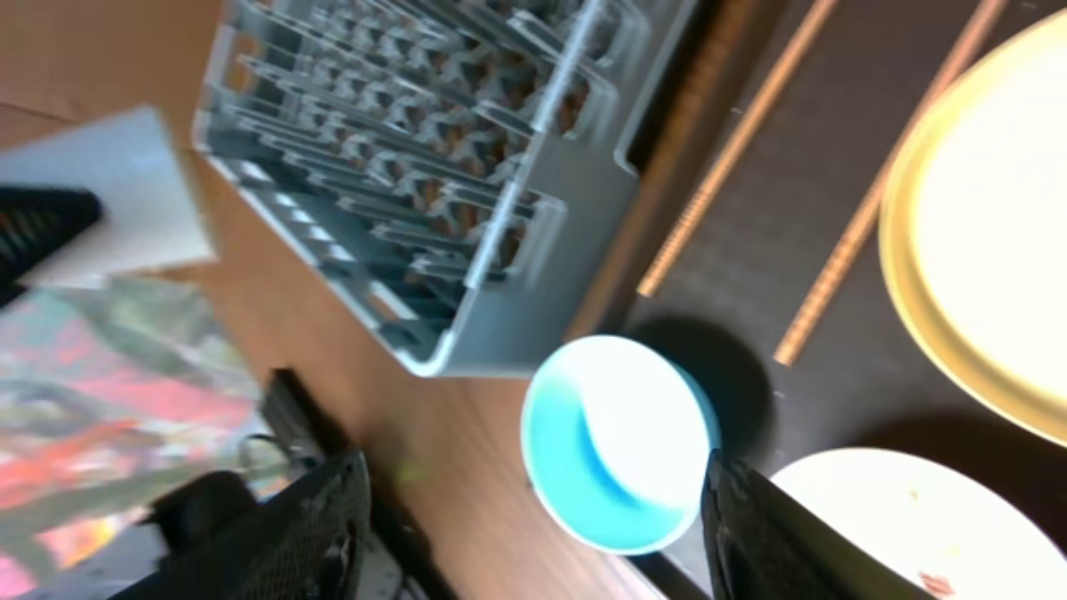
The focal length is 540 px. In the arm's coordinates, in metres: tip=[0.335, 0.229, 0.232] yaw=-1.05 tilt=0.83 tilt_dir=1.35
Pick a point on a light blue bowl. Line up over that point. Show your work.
Light blue bowl: at (624, 524)
Where the gripper would land: (819, 400)
Gap right in the picture ≈ -0.100 m
Gap up in the picture ≈ -0.075 m
Picture right, in the arm's axes = (cos(yaw), sin(yaw)) = (cos(-1.05), sin(-1.05)) = (0.498, -0.867)
Picture up, in the arm's axes = (-sin(yaw), cos(yaw)) = (0.867, 0.498)
Move = gap right * picture right + gap up * picture up = -0.100 * (0.498, -0.867) + (-0.075) * (0.867, 0.498) = (-0.115, 0.049) m
Target = tip + move = (0.335, 0.229) + (-0.115, 0.049) = (0.220, 0.278) m
Length of the move = sqrt((-0.115)^2 + 0.049^2) = 0.125 m
Already lined up (within 0.02 m)? 0.125 >= 0.02, so no
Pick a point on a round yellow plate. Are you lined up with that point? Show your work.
Round yellow plate: at (972, 235)
Where the gripper would land: (819, 400)
Gap right in the picture ≈ 0.067 m
Gap up in the picture ≈ 0.078 m
Picture right, in the arm's axes = (cos(yaw), sin(yaw)) = (cos(-1.05), sin(-1.05)) = (0.498, -0.867)
Picture up, in the arm's axes = (-sin(yaw), cos(yaw)) = (0.867, 0.498)
Move = gap right * picture right + gap up * picture up = 0.067 * (0.498, -0.867) + 0.078 * (0.867, 0.498) = (0.101, -0.019) m
Target = tip + move = (0.335, 0.229) + (0.101, -0.019) = (0.436, 0.210) m
Length of the move = sqrt(0.101^2 + (-0.019)^2) = 0.103 m
Lined up (within 0.02 m)? 0.103 >= 0.02, so no
